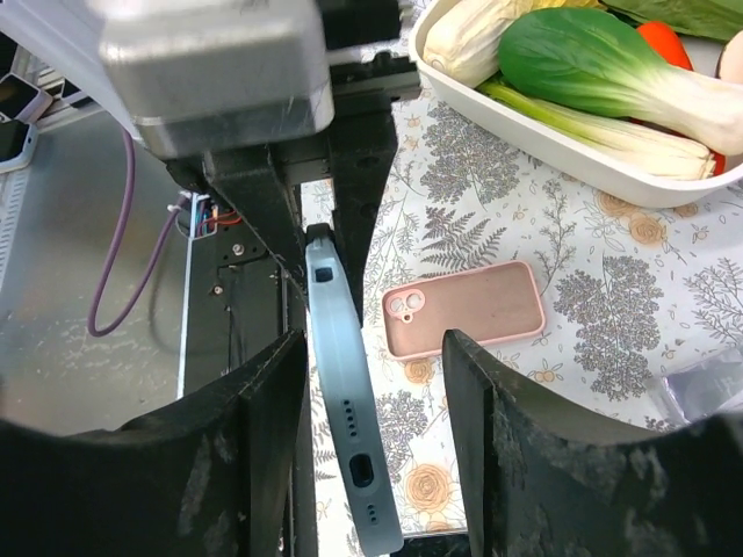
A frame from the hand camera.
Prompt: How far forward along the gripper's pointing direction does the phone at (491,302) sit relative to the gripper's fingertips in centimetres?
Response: approx. 18.6 cm

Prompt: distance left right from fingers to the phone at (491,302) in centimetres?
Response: right by 11.3 cm

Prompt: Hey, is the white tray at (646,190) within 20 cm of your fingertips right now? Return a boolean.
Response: false

